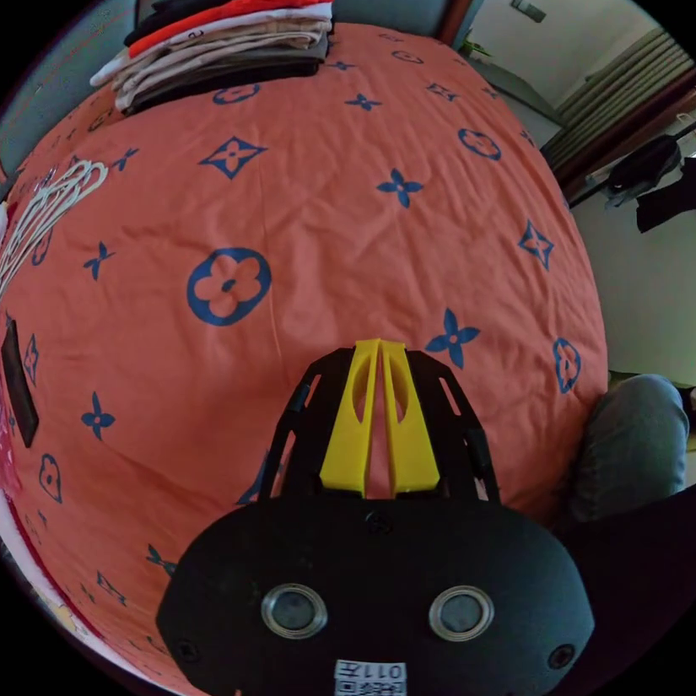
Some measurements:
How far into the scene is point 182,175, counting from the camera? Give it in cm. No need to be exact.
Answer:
17 centimeters, roughly.
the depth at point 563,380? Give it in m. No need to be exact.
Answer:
The depth is 0.20 meters.
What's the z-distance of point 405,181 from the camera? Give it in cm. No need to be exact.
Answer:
Somewhere near 20 centimeters.
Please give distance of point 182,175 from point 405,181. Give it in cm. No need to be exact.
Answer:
About 23 centimeters, straight-line.
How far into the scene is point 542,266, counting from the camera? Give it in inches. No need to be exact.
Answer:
Close to 8 inches.
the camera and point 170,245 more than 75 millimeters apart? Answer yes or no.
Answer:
Yes.
